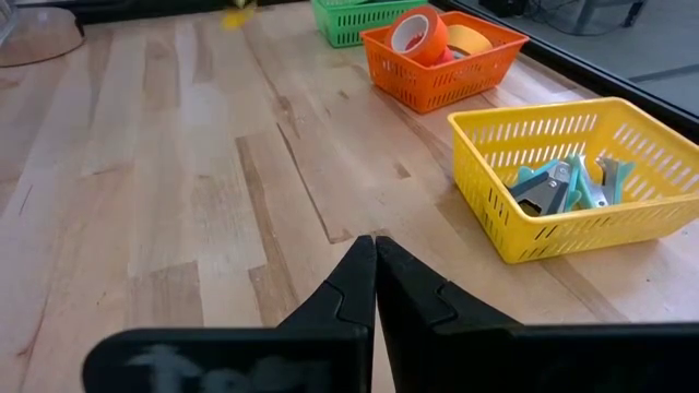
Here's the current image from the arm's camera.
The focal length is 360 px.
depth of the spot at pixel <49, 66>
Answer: 454 mm
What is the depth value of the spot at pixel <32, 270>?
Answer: 230 mm
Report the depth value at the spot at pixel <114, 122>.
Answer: 359 mm
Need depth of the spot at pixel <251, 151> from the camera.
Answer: 326 mm
